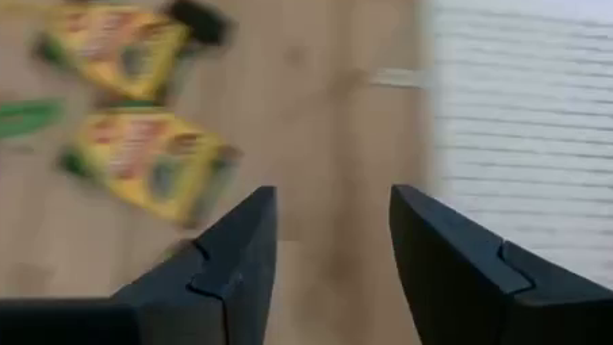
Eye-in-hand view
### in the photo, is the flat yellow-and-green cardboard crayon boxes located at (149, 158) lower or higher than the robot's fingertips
Higher

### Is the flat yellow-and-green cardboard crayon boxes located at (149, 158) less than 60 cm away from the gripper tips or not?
Yep

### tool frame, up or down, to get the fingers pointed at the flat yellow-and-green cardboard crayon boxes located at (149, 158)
Down

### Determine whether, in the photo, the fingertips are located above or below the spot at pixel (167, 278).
Above

